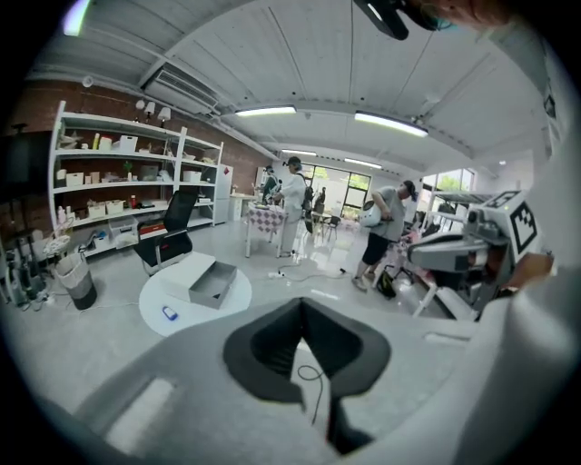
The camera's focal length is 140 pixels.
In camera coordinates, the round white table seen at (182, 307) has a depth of 1.4 ft.
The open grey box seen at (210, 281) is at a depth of 2.0 ft.
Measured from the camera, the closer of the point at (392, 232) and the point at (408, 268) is the point at (392, 232).
